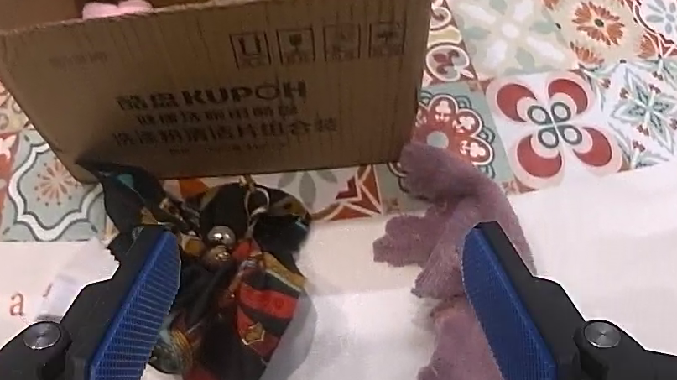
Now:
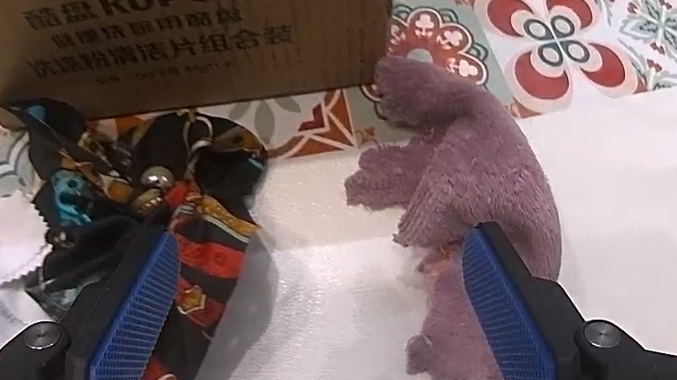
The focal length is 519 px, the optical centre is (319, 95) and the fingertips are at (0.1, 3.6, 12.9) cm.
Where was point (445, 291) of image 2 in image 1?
[449, 333]
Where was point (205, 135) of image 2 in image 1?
[263, 203]
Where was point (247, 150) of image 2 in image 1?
[294, 214]
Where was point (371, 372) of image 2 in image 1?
out of view
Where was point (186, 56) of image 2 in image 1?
[248, 137]
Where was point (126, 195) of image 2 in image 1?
[199, 249]
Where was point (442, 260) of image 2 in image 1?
[448, 308]
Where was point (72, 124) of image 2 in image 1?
[154, 190]
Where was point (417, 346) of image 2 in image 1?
[425, 374]
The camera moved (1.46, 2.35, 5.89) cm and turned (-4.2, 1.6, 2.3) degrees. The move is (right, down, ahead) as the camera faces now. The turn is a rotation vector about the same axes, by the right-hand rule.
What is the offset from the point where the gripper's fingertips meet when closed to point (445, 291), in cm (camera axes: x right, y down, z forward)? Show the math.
Same point in image 1: (449, 333)
Lens distortion: too large to triangulate
Depth by eye ≈ 19.5 cm
Right of the camera ≈ 5.1 cm
Down from the camera ≈ 7.9 cm
From the fingertips = (right, down, depth) - fingertips = (5.1, 7.9, 19.5) - (0.1, 3.6, 12.9) = (5.0, 4.3, 6.6) cm
Between the fingers? no
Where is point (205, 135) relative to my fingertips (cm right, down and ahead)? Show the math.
Same point in image 1: (263, 203)
Lens distortion: small
With the camera's turn undone = (263, 203) rotated by (4.2, -1.6, -2.3) degrees = (253, 167)
Disparity in x = 253 - 205 = 48 px
Pixels from centre = 253 - 319 = -66 px
Depth = (focal length × move right - pixels from centre × move ahead) / disparity = (519 × 1.46 - (-66) × 5.89) / 48 = (757.74 - (-388.74)) / 48 = 1146.48 / 48 = 23.9 cm
Right of the camera = (x - centre x) × depth / focal length = (205 - 319) × 23.9 / 519 = -5.2 cm
Down from the camera = (y - centre y) × depth / focal length = (135 - 95) × 23.9 / 519 = 1.8 cm
From the fingertips = (right, down, depth) - fingertips = (-5.2, 1.8, 23.9) - (0.1, 3.6, 12.9) = (-5.3, -1.8, 11.0) cm
Between the fingers? no
